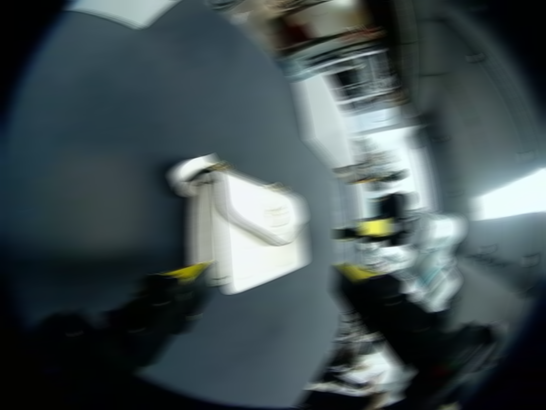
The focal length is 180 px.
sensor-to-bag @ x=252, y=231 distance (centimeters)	20.7
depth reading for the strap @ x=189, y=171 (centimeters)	17.1
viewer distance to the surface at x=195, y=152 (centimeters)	22.0
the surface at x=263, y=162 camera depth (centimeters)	35.3
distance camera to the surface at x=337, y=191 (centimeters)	90.5
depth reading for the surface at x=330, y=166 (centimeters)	85.7
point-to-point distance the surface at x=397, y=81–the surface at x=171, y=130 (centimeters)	622.9
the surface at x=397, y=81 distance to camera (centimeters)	349.0
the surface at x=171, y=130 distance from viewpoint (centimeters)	18.8
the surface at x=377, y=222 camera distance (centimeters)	25.6
